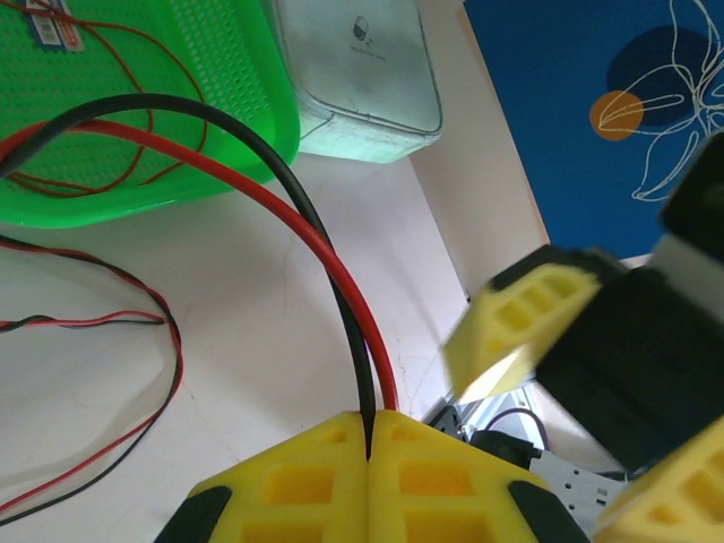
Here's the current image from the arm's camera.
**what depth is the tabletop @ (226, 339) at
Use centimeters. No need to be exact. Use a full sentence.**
The tabletop @ (226, 339) sits 41cm from the camera.

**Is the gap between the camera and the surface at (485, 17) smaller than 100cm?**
Yes.

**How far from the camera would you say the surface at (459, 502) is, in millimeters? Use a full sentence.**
In camera coordinates, the surface at (459, 502) has a depth of 60mm.

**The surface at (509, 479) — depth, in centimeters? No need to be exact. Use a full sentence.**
The camera sees the surface at (509, 479) at a depth of 6cm.

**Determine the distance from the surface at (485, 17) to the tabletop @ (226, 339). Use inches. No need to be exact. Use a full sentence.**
A string stretched from the surface at (485, 17) to the tabletop @ (226, 339) would measure 22in.

